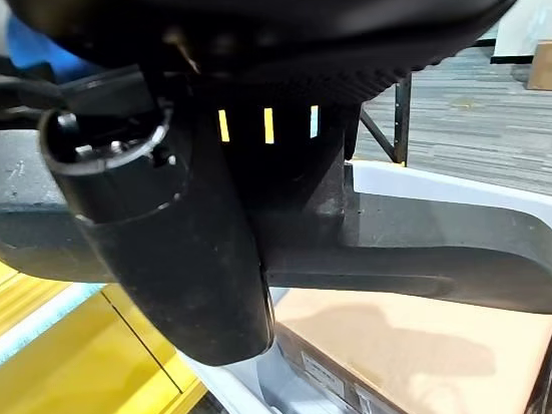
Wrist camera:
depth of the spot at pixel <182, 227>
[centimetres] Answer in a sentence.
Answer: The spot at pixel <182, 227> lies at roughly 6.0 cm from the camera.
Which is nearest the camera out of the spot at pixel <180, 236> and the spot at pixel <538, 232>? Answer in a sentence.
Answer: The nearer to the camera, of the spot at pixel <180, 236> and the spot at pixel <538, 232>, is the spot at pixel <180, 236>.
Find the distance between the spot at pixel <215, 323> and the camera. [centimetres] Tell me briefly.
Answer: The depth of the spot at pixel <215, 323> is 7.7 cm.
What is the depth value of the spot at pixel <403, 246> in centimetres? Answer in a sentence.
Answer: The spot at pixel <403, 246> is at a depth of 7.8 cm.
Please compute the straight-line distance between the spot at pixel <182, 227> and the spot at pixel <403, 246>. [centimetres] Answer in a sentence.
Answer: The estimated distance from the spot at pixel <403, 246> to the spot at pixel <182, 227> is 5.5 cm.
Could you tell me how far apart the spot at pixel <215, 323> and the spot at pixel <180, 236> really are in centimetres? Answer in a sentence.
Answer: The 3D distance between the spot at pixel <215, 323> and the spot at pixel <180, 236> comes to 2.9 cm.
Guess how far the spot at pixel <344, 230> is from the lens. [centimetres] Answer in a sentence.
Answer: In camera coordinates, the spot at pixel <344, 230> has a depth of 7.8 cm.
